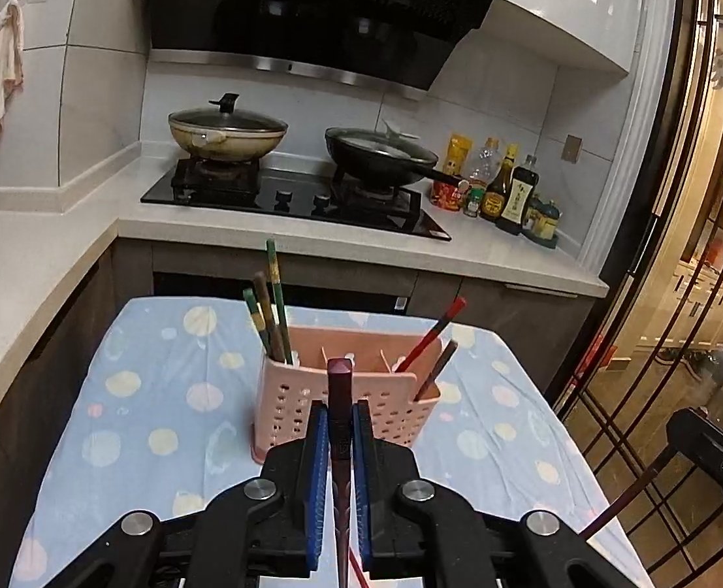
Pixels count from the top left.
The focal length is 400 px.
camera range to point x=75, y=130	65.1 cm
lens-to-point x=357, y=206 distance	104.3 cm
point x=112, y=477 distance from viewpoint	31.2 cm
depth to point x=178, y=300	57.7 cm
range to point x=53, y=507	25.5 cm
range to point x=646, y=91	86.5 cm
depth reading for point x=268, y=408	35.3 cm
